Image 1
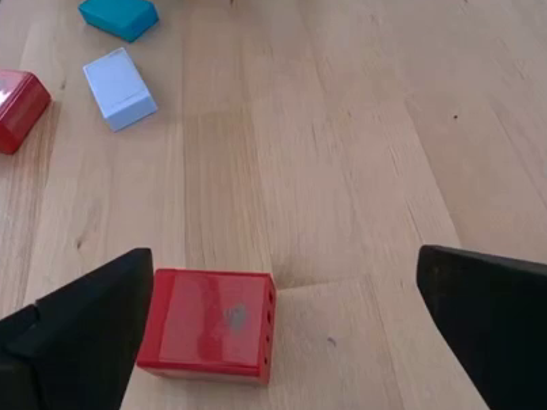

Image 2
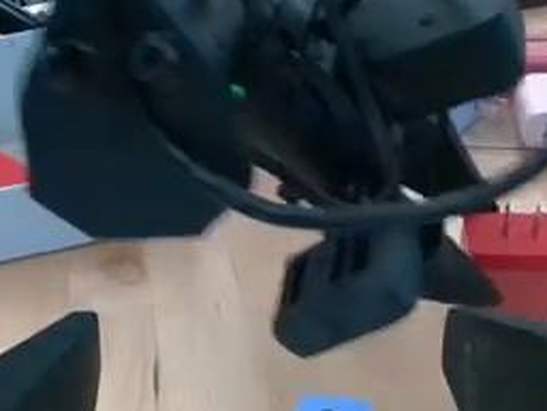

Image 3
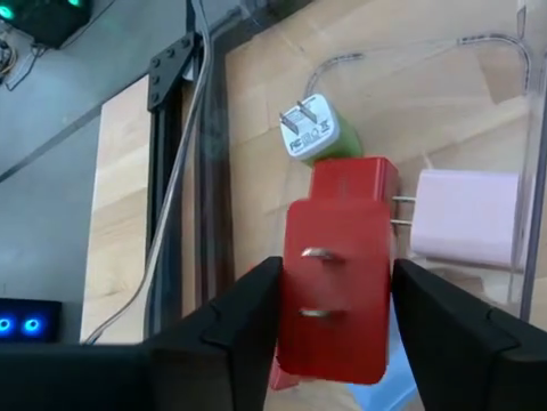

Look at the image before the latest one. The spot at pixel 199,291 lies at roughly 38.0 centimeters from the camera.
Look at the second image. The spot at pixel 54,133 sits 18.0 centimeters from the camera.
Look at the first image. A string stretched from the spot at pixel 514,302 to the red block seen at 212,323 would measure 13.7 centimeters.
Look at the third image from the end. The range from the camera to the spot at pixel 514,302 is 7.7 centimeters.
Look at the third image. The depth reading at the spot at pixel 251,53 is 32.1 centimeters.
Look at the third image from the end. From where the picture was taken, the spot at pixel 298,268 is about 22.8 centimeters away.
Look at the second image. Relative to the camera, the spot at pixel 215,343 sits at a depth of 35.2 centimeters.
